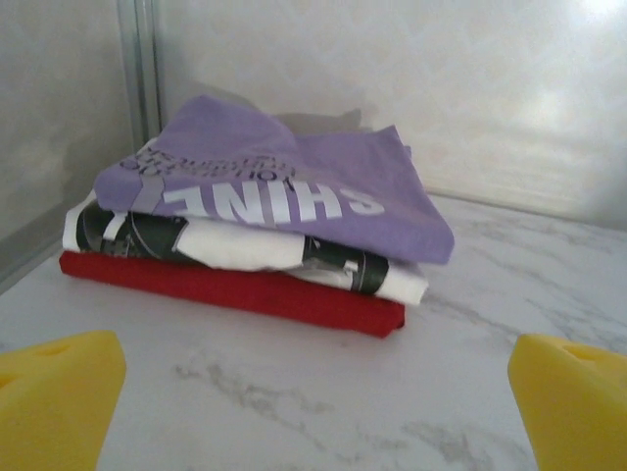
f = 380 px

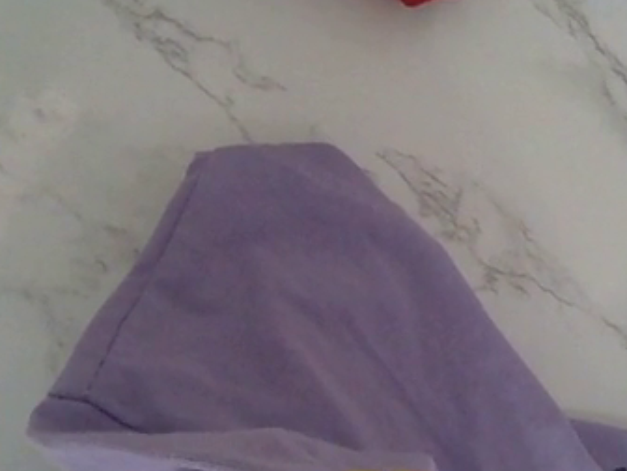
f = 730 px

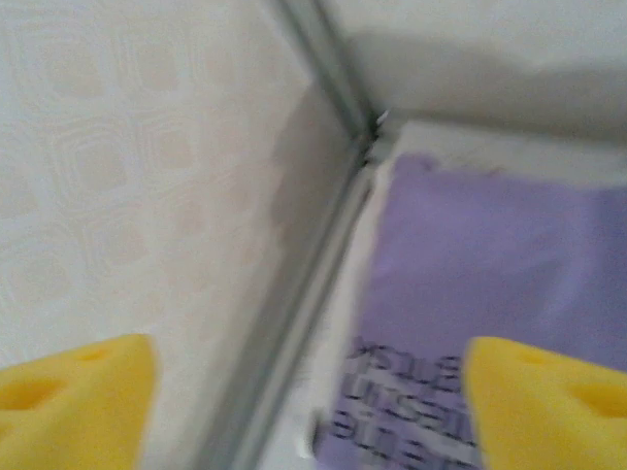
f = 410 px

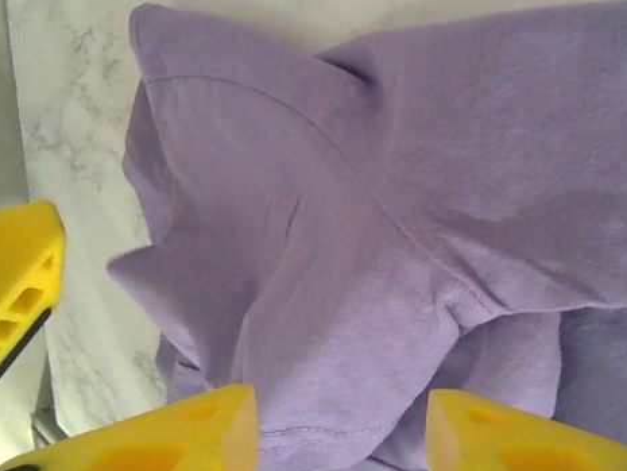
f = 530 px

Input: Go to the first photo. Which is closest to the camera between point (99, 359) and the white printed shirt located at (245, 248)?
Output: point (99, 359)
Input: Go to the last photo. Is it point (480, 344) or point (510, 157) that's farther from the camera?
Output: point (480, 344)
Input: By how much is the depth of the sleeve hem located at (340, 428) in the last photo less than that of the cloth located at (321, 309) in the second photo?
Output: 9 centimetres
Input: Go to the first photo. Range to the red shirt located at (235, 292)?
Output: 27 centimetres
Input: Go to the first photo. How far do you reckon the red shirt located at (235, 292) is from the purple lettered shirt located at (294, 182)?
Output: 9 centimetres
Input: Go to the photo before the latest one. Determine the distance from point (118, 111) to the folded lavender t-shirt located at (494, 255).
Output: 22 centimetres
